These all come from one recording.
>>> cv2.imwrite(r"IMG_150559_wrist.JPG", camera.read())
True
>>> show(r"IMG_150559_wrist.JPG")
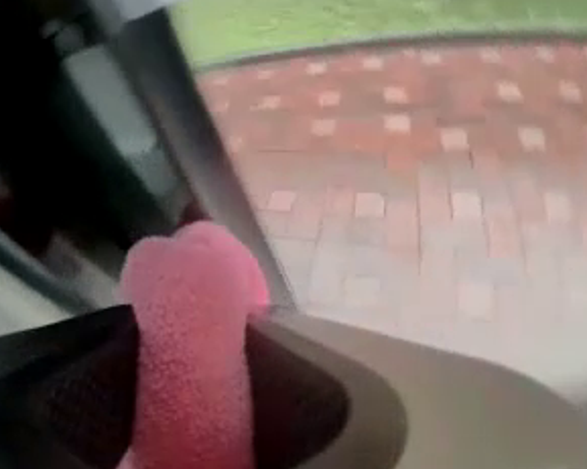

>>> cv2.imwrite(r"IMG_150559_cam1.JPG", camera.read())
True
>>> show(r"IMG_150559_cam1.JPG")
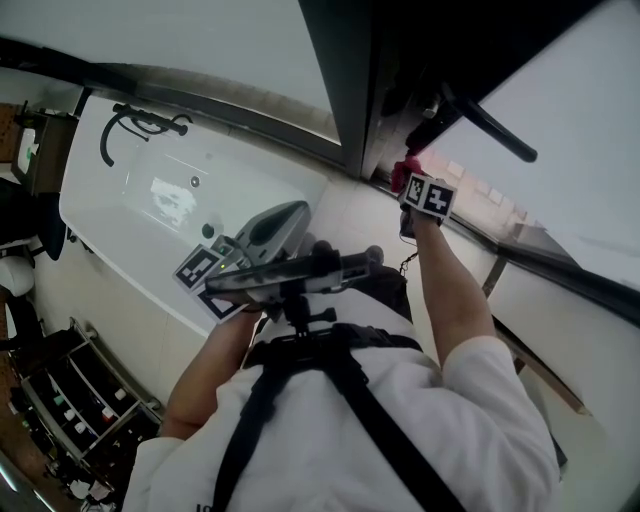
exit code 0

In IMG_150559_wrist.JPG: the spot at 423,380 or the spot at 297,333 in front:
the spot at 423,380
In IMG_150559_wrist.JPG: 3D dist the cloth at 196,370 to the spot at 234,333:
1.7 cm
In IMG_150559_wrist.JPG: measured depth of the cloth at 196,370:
9.3 cm
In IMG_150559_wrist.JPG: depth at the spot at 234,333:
10.0 cm
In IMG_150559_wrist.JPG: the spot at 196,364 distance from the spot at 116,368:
2.4 cm
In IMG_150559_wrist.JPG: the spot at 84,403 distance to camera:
6.5 cm
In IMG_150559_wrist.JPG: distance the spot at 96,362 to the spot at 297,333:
5.3 cm
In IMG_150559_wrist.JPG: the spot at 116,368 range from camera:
7.9 cm
